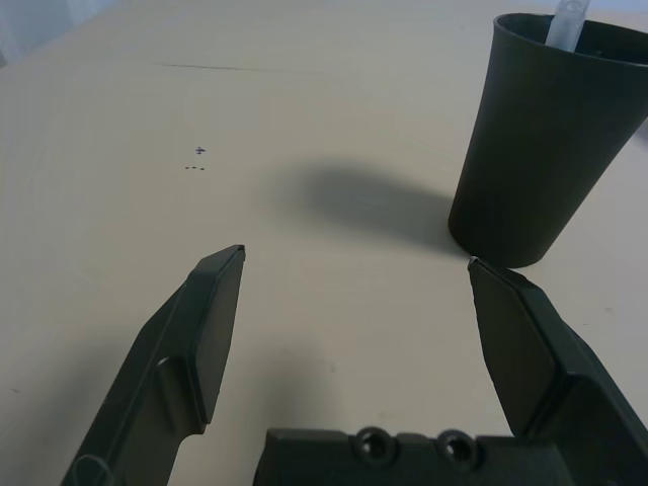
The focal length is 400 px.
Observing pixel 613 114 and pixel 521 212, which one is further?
pixel 521 212

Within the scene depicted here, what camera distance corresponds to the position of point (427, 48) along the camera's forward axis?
532mm

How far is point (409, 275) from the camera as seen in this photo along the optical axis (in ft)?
0.741

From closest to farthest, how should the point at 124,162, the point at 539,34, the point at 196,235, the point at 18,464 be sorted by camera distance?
the point at 18,464, the point at 539,34, the point at 196,235, the point at 124,162

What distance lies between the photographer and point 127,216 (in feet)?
0.837

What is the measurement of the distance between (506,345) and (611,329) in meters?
0.146

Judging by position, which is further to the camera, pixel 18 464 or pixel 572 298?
pixel 572 298

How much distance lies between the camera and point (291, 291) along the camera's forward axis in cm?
21.4

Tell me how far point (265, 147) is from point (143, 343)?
0.263 metres

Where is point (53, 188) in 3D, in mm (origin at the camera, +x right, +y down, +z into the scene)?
(-186, -39, 275)

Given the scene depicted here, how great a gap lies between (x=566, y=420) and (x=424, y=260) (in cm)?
15.7

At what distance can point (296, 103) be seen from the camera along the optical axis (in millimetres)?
389

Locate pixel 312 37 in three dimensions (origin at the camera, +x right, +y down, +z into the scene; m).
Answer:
(-0.013, -0.286, 0.549)

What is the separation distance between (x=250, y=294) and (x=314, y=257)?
44mm

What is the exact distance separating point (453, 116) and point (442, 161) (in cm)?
8.7

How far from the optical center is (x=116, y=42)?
1.705 feet

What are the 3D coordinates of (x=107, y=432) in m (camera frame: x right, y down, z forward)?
(-0.034, 0.030, 0.063)

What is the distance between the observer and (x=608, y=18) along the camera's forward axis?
0.655 m

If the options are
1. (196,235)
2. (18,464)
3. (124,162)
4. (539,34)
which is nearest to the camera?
(18,464)

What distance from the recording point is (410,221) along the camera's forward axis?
10.30 inches

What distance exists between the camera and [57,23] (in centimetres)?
60.0

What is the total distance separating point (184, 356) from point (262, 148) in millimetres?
266

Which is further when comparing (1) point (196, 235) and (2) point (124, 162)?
(2) point (124, 162)
